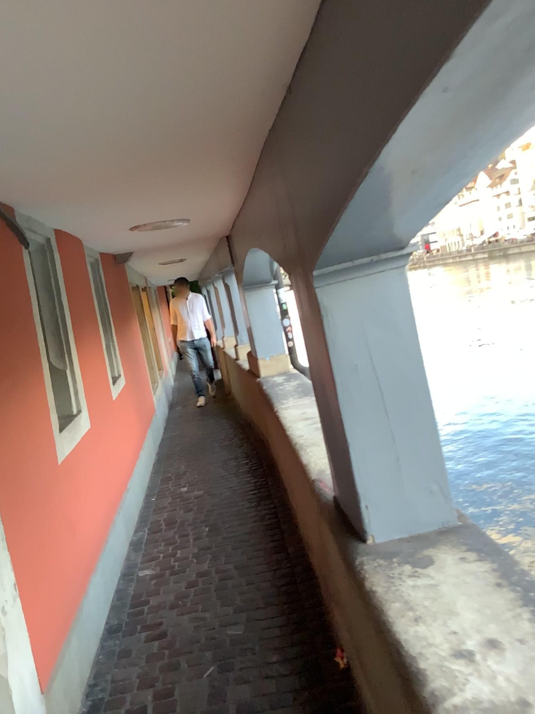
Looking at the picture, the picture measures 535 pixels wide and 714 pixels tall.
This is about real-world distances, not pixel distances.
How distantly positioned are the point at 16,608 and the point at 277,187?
62.0 inches

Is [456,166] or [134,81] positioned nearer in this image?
[456,166]

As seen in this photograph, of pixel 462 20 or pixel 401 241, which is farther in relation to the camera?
pixel 401 241

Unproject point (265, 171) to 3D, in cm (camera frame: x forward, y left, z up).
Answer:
(232, 1, 67)

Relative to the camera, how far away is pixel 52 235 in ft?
11.7

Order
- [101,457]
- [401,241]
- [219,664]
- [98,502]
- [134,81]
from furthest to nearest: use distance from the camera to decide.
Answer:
1. [101,457]
2. [98,502]
3. [219,664]
4. [401,241]
5. [134,81]

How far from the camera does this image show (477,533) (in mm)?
1942

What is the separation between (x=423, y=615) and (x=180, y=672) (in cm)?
147

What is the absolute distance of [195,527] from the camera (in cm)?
430

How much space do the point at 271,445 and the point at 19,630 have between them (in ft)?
7.47

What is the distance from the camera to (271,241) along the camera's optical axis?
2442mm

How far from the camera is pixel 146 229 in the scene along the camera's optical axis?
4236 mm

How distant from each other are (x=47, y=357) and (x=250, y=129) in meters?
1.71

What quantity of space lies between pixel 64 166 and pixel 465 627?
69.8 inches

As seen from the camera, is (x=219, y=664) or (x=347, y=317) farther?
(x=219, y=664)

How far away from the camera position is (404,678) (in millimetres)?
1465

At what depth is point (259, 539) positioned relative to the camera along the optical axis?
391cm

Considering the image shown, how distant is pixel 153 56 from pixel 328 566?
186 centimetres

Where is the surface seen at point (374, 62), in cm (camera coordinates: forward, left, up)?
(92, -16, 43)

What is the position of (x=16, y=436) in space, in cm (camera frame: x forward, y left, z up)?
(238, 92, -29)

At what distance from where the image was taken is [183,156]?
7.32ft

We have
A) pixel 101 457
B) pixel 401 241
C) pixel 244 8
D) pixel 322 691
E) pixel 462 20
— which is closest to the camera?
pixel 462 20

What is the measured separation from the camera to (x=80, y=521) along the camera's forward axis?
313cm
